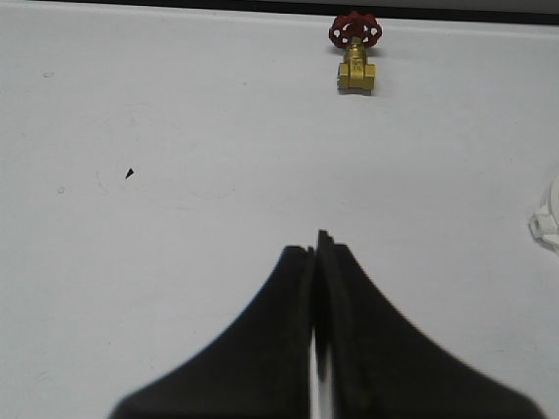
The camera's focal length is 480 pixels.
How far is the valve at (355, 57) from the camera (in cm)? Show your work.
Physical span ≈ 7.3 cm
Opposite edges: (355, 11), (355, 87)
Span in the image = 87 - 11 = 76 px
Depth = focal length × physical span / span in the image = 480 × 7.3 / 76 = 46.1 cm
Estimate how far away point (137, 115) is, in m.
0.430
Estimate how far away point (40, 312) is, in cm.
31.8
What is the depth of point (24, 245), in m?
0.347
